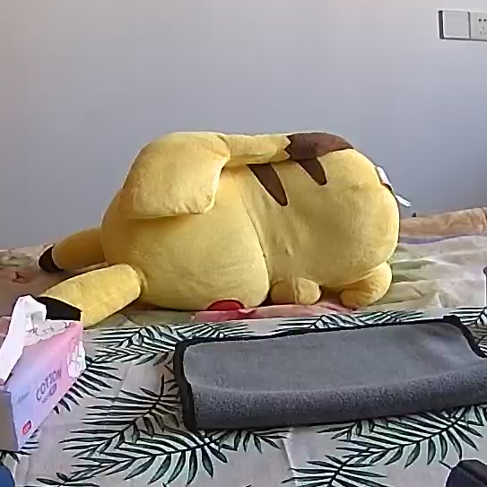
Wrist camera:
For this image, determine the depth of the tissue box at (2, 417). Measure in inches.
18.6 inches
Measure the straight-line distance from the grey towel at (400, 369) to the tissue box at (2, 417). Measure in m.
0.335 metres
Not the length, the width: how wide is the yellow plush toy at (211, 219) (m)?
0.209 metres
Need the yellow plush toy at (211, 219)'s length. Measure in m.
0.440 metres
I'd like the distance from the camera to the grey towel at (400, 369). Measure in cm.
57.4 centimetres
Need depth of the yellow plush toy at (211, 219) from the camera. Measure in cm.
78.5 centimetres
